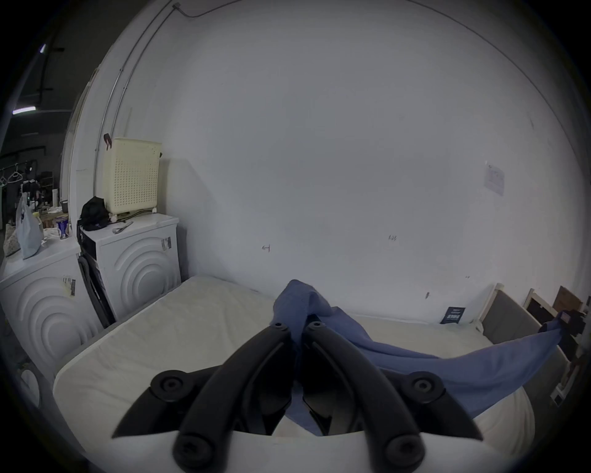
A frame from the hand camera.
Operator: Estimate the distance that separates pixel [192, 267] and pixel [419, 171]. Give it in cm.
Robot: 155.0 cm.
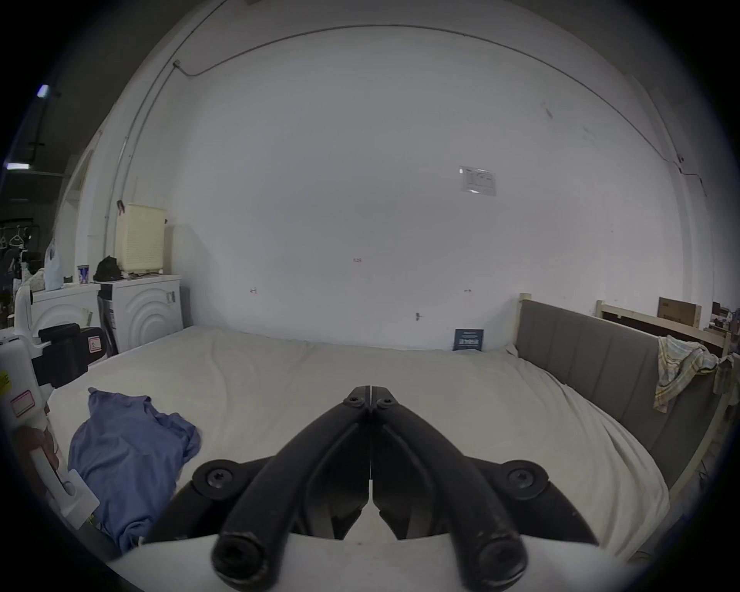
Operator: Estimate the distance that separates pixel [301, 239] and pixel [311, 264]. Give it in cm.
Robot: 15.5 cm.
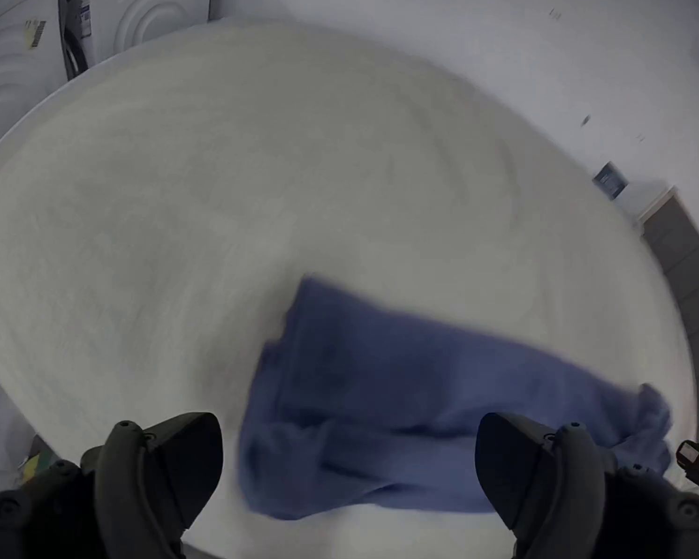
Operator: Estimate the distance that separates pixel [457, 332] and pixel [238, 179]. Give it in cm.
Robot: 22.0 cm.
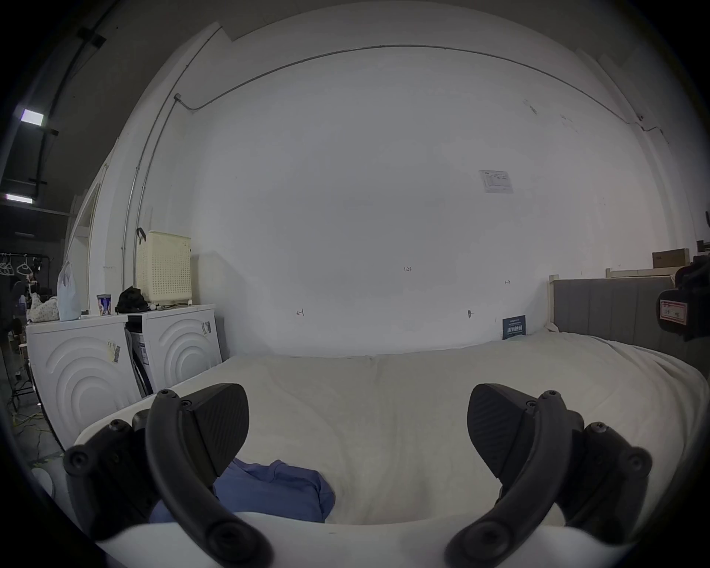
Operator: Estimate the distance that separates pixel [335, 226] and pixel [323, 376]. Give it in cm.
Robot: 81.5 cm.
